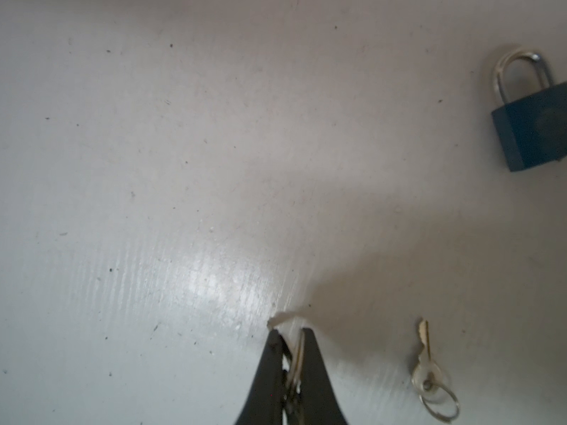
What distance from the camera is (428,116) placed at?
0.100 metres

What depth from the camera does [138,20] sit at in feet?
0.391

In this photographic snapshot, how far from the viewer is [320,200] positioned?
4.34 inches

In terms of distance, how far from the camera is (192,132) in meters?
0.118

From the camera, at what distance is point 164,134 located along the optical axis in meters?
0.121

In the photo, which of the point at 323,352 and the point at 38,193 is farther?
the point at 38,193

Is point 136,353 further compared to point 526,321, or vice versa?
point 136,353

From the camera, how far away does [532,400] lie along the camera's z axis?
101 millimetres

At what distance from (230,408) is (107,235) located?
107mm

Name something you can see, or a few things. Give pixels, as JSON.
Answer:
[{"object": "thin silvery key", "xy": [298, 352]}]

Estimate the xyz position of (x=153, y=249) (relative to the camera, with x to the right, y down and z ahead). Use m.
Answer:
(-0.067, 0.018, 0.127)

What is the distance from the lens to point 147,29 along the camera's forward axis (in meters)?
0.119

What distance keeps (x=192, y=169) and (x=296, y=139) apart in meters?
0.053

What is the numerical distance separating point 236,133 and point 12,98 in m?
0.131

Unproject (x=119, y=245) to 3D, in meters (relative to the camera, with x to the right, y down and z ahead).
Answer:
(-0.086, 0.016, 0.130)

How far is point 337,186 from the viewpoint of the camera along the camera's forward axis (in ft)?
0.356

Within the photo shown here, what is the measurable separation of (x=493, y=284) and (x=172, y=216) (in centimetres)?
15.1
